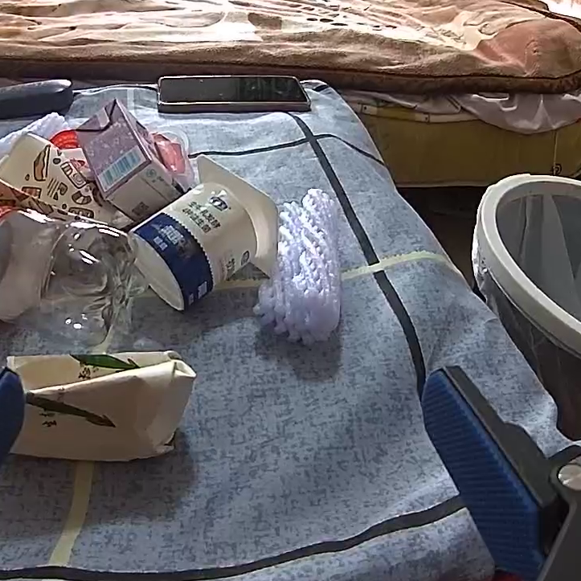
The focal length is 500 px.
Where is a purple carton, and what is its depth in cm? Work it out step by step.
Position in the image: (120, 157)
Opposite edges: (94, 181), (152, 145)
Span in pixels = √((152 - 94)² + (181 - 145)²) = 68 px
Physical span ≈ 4.1 cm
Distance from the camera = focal length × physical span / span in pixels = 500 × 4.1 / 68 = 30.1 cm
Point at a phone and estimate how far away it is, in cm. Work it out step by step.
Position in the image: (232, 94)
Opposite edges: (157, 94), (307, 94)
Span in pixels = 307 - 157 = 150 px
Physical span ≈ 16.0 cm
Distance from the camera = focal length × physical span / span in pixels = 500 × 16.0 / 150 = 53.3 cm
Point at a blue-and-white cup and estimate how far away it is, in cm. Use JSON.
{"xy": [205, 239], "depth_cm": 24.3}
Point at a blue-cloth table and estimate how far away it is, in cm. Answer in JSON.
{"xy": [269, 479], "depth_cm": 17.5}
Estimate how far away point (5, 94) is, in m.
0.474
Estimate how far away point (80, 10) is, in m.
1.269
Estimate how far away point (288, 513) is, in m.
0.160
